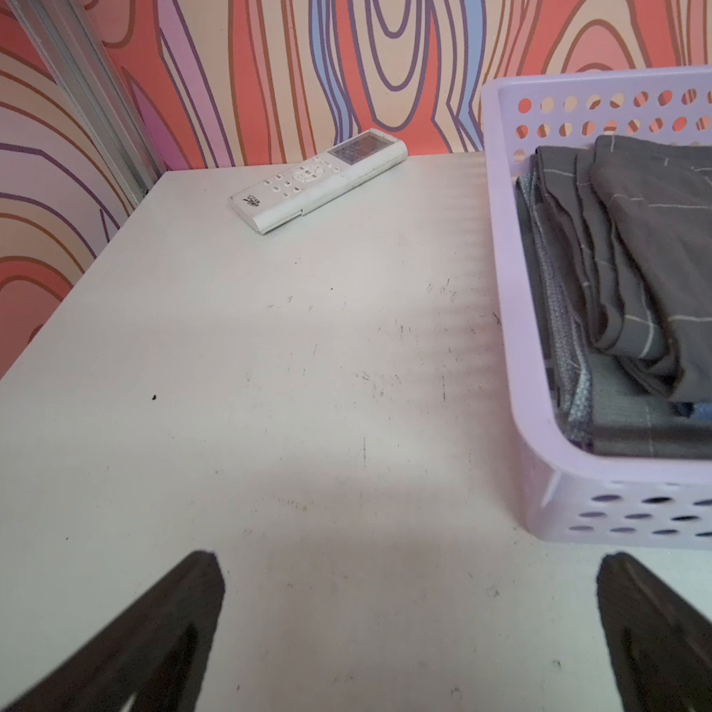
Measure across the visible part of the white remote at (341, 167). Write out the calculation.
Real span: about 15.4 cm
Edge pixels: (243, 217), (399, 139)
Span in the image = sqrt((399 - 243)^2 + (217 - 139)^2) = 174 px
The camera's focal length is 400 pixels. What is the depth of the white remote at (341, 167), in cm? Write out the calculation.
Distance from the camera = focal length * real span / span in the image = 400 * 15.4 / 174 = 35.4 cm
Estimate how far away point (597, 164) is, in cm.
23.6
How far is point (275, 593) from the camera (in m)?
0.16
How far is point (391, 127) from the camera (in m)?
0.40
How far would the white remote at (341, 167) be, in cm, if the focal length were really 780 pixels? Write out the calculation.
Distance from the camera = focal length * real span / span in the image = 780 * 15.4 / 174 = 69.0 cm
